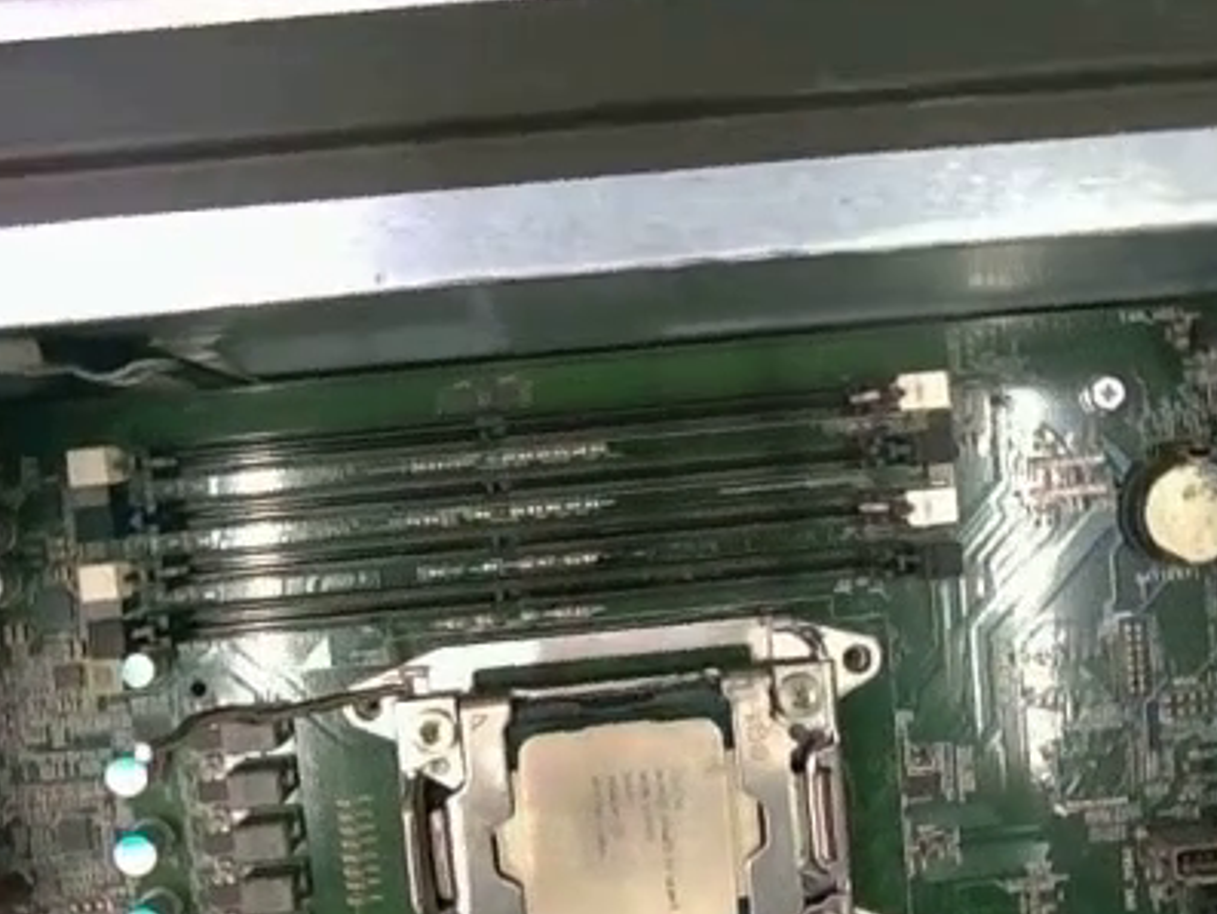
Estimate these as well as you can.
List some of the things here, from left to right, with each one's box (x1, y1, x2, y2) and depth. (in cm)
1. cylindrical capacitor: [104, 755, 150, 801], 22.7 cm
2. cylindrical capacitor: [110, 822, 172, 880], 22.7 cm

